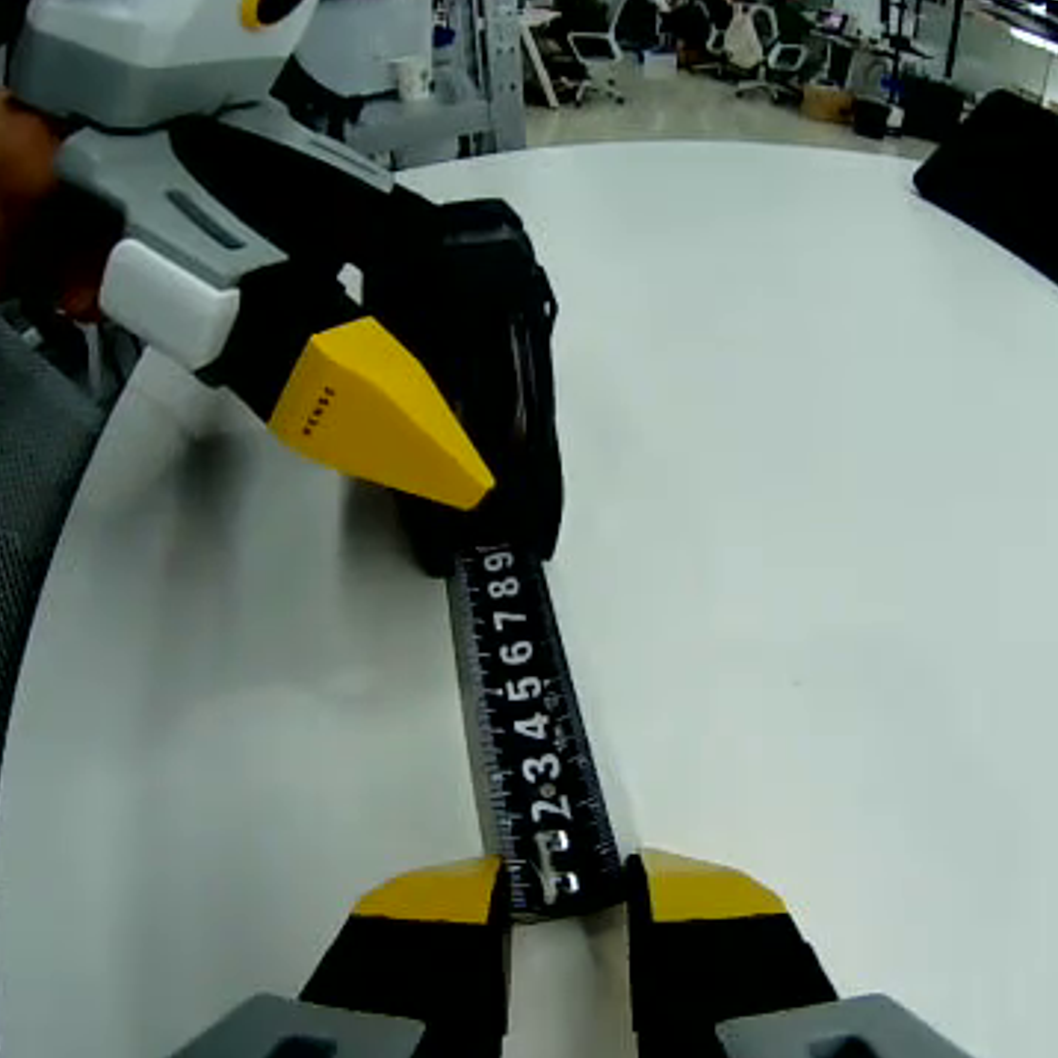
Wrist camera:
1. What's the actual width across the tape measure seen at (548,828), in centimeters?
2.4 cm
